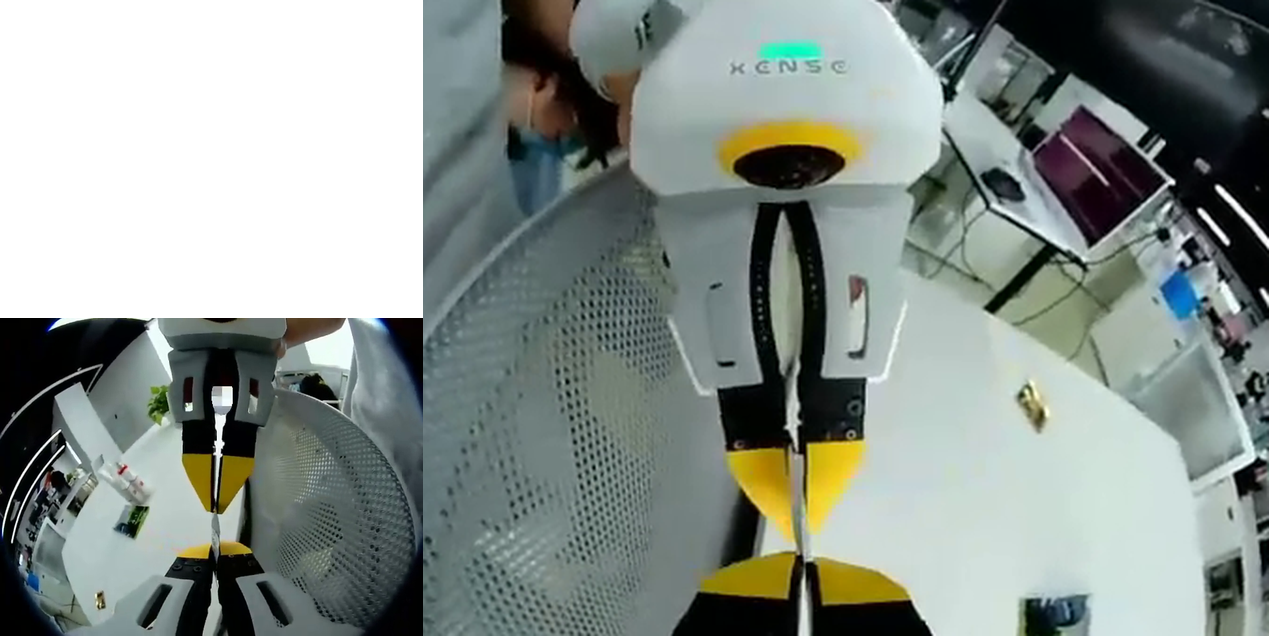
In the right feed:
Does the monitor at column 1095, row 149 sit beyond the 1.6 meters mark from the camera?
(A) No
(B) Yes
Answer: A
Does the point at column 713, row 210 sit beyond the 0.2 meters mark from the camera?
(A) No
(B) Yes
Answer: A
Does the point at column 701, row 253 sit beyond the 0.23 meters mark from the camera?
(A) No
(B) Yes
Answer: A
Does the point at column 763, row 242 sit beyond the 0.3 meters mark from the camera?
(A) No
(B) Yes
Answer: A
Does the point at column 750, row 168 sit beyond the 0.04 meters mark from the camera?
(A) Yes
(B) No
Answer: A
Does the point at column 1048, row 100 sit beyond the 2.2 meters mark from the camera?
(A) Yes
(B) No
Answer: A
